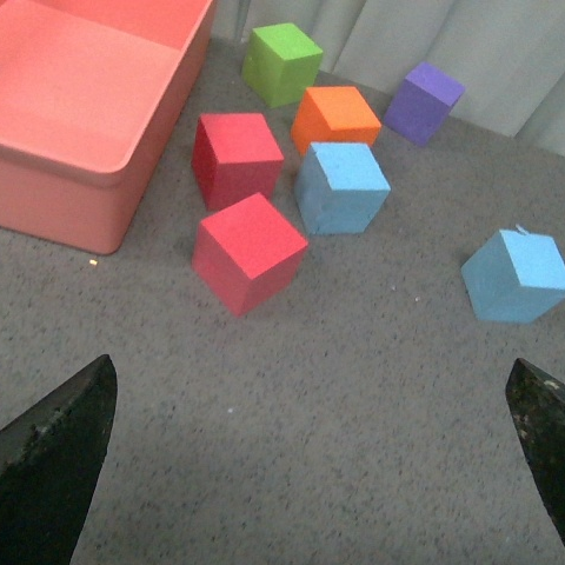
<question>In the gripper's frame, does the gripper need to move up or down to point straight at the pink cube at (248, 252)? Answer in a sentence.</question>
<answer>In the end effector's frame, the vertical direction toward the pink cube at (248, 252) is down.</answer>
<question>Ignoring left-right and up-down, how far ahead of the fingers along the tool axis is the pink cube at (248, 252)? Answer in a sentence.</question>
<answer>The approach depth from the fingertips to the pink cube at (248, 252) is about 8.8 inches.</answer>
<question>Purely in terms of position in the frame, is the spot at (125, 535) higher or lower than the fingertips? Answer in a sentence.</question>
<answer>The spot at (125, 535) is lower in the frame.</answer>
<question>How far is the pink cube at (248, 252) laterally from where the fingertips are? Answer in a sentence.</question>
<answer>The horizontal offset in the image from the tool tip to the pink cube at (248, 252) is 0.8 inches left.</answer>
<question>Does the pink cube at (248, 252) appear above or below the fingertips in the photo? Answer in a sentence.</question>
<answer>In the photo, the pink cube at (248, 252) is above the fingertips.</answer>
